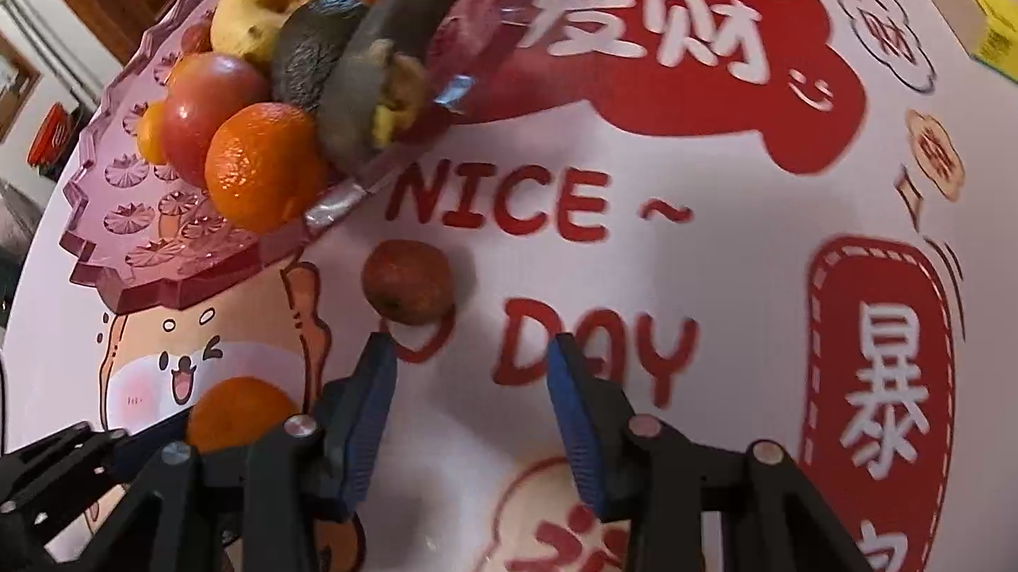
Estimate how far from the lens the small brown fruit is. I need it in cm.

That's 13.9 centimeters.

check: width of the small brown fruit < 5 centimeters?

yes

